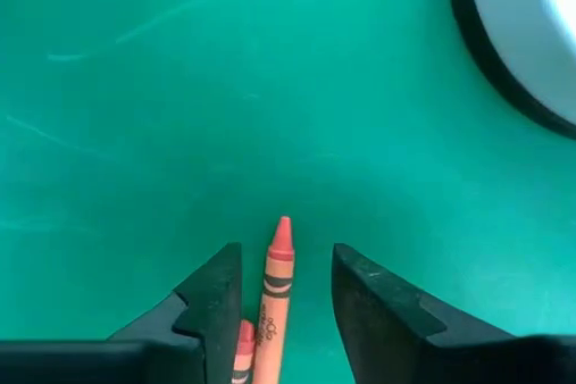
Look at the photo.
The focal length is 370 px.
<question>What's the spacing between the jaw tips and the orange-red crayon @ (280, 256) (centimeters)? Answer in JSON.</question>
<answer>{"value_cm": 0.5}</answer>
